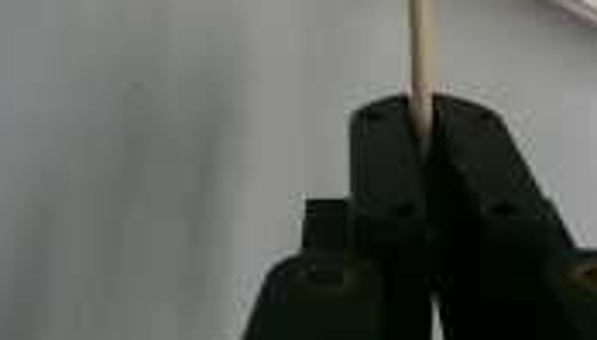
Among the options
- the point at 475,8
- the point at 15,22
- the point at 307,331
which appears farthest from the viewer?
the point at 475,8

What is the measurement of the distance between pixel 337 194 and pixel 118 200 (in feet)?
0.151

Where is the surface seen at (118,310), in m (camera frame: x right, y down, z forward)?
(-0.027, 0.021, 0.119)

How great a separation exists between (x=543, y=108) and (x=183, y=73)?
11.0 cm

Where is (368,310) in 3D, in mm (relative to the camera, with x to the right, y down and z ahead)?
(6, 12, 64)

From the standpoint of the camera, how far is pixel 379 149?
8.8cm

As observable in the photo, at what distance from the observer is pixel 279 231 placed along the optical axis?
138 millimetres

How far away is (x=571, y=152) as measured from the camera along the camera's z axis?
0.204 m

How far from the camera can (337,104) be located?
0.476ft

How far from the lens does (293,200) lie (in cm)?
14.0

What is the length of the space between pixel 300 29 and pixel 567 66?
0.097 m

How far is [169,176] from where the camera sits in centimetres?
12.3

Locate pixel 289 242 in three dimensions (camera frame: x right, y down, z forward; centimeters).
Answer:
(-0.1, 1.3, 13.9)

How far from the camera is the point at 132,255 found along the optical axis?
0.391ft

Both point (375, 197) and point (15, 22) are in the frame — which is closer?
point (375, 197)

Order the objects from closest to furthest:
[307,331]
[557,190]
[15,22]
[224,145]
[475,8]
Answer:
[307,331]
[15,22]
[224,145]
[475,8]
[557,190]

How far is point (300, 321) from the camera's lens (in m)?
0.063

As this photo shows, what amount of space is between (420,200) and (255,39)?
63 millimetres

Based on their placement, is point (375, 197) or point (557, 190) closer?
point (375, 197)

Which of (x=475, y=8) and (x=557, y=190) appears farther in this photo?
(x=557, y=190)

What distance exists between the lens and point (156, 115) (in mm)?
120

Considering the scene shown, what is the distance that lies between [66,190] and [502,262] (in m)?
0.066
